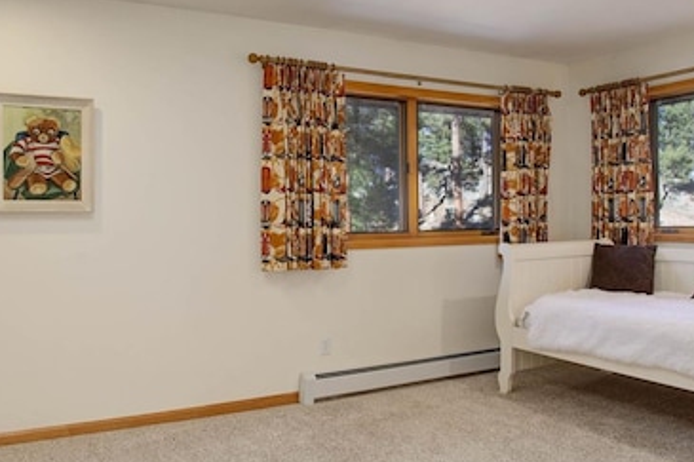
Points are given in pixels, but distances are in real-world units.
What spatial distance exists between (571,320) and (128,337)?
245 cm

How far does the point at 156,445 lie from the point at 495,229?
2.82m

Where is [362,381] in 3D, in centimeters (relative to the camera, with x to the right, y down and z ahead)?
(9, 91, 396)

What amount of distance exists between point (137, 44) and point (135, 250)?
1.13 meters

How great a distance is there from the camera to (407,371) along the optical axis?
4146mm

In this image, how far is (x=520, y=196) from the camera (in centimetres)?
460

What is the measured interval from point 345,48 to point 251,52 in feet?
2.10

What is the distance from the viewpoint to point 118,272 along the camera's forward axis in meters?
3.33

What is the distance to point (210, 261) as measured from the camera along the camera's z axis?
11.8 ft

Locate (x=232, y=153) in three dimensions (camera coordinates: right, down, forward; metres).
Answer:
(-0.67, -0.46, 3.65)

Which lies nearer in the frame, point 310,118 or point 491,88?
point 310,118

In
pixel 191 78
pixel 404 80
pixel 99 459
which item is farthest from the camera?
pixel 404 80

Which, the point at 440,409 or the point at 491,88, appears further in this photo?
the point at 491,88

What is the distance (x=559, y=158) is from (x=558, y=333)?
1.78 metres

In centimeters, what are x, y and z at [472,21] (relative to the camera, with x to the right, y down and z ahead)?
(76, -127, 378)

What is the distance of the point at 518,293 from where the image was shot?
4.07m

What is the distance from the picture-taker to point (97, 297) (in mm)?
3290

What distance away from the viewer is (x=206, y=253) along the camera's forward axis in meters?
3.58

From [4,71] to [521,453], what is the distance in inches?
123

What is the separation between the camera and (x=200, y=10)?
3.48 metres

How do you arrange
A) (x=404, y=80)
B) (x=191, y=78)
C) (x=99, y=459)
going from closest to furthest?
(x=99, y=459) → (x=191, y=78) → (x=404, y=80)

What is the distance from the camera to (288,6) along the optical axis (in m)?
3.44
